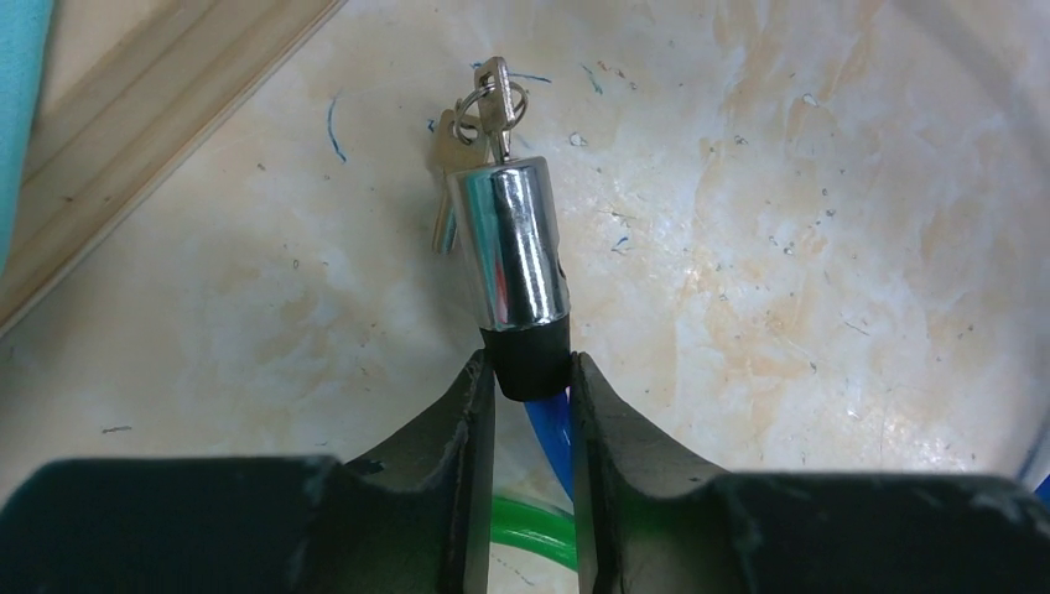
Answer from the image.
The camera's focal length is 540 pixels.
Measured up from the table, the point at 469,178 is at 1.4in.
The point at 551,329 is 1.4in above the table.
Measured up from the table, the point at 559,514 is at 0.0in.
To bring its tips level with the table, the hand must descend 0.8in.
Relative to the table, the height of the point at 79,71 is 2.0in.
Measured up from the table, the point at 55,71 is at 2.1in.
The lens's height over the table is 6.5in.
